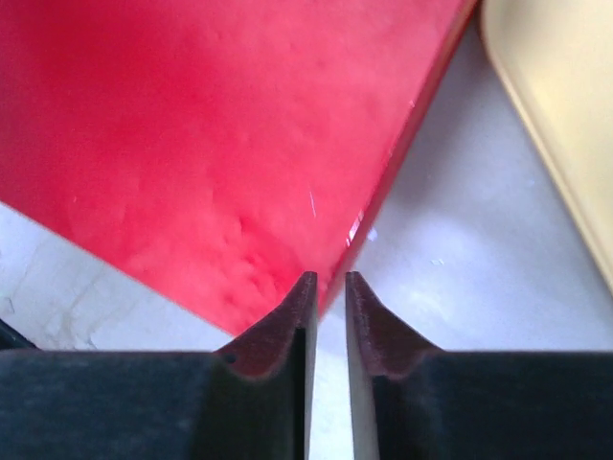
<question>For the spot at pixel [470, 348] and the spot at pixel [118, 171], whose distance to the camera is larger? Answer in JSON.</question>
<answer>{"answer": "spot at pixel [470, 348]"}</answer>
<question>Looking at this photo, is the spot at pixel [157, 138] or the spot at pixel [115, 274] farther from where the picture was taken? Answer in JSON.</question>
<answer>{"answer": "spot at pixel [115, 274]"}</answer>
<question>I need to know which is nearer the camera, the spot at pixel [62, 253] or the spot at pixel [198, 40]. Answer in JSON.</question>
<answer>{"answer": "spot at pixel [198, 40]"}</answer>
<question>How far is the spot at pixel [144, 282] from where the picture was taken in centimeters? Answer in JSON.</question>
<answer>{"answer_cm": 19.3}</answer>
